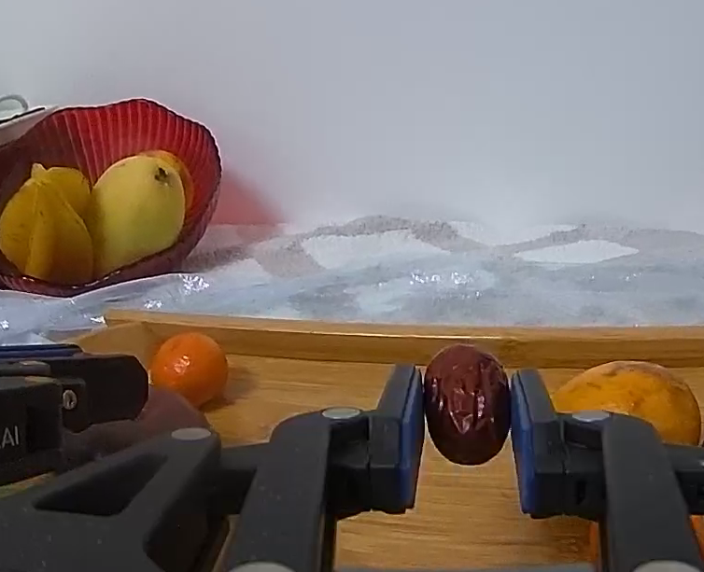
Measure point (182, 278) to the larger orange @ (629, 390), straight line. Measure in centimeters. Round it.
about 32 centimeters
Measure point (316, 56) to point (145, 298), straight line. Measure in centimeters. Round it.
about 28 centimeters
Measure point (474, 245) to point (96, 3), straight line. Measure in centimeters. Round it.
about 45 centimeters
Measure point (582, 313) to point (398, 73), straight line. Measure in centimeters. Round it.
about 30 centimeters
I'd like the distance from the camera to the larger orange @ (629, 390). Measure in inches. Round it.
about 8 inches
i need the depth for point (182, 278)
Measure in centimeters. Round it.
about 45 centimeters
